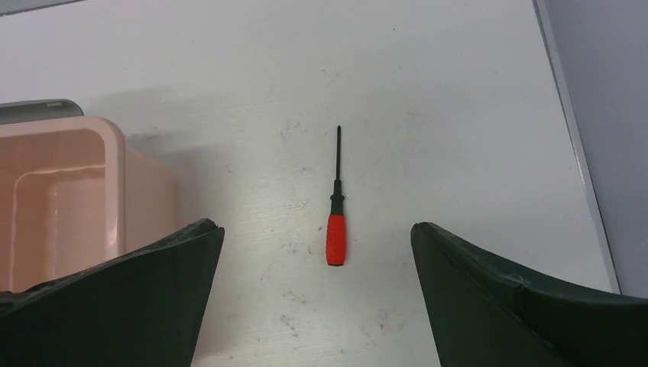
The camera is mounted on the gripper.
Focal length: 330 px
What's the as-the-crow-flies distance from the point at (475, 180) to the point at (387, 242), in inches? Approx. 5.0 inches.
Out of the point at (56, 141) and the point at (373, 146), which is closer in? The point at (56, 141).
I want to know how far the point at (98, 332) is from the camera. (in inches) Approx. 2.7 inches.
